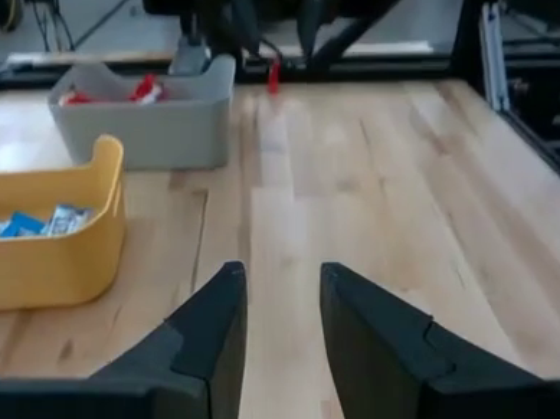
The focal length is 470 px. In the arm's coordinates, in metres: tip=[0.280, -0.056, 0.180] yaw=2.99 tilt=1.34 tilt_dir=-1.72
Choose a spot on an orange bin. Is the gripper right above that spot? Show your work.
Orange bin: at (23, 261)
Spot straight below the gripper: below the picture
Error right in the picture ≈ -0.156 m
Error up in the picture ≈ 0.154 m
Picture right, in the arm's axes = (cos(yaw), sin(yaw)) = (cos(2.99), sin(2.99)) = (-0.989, 0.151)
Picture up, in the arm's axes = (-sin(yaw), cos(yaw)) = (-0.151, -0.989)
Move = error right × picture right + error up × picture up = -0.156 × (-0.989, 0.151) + 0.154 × (-0.151, -0.989) = (0.131, -0.176) m
Goal = tip + move = (0.280, -0.056) + (0.131, -0.176) = (0.411, -0.232) m
Distance to move = √(0.131² + (-0.176)²) = 0.219 m
Lined up (within 0.02 m)? 0.219 ≥ 0.02, so no
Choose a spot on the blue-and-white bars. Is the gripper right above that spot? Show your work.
Blue-and-white bars: at (6, 225)
Spot straight below the gripper: below the picture
Error right in the picture ≈ -0.213 m
Error up in the picture ≈ 0.238 m
Picture right, in the arm's axes = (cos(yaw), sin(yaw)) = (cos(2.99), sin(2.99)) = (-0.989, 0.151)
Picture up, in the arm's axes = (-sin(yaw), cos(yaw)) = (-0.151, -0.989)
Move = error right × picture right + error up × picture up = -0.213 × (-0.989, 0.151) + 0.238 × (-0.151, -0.989) = (0.175, -0.268) m
Goal = tip + move = (0.280, -0.056) + (0.175, -0.268) = (0.455, -0.324) m
Distance to move = √(0.175² + (-0.268)²) = 0.320 m
Lined up (within 0.02 m)? 0.320 ≥ 0.02, so no
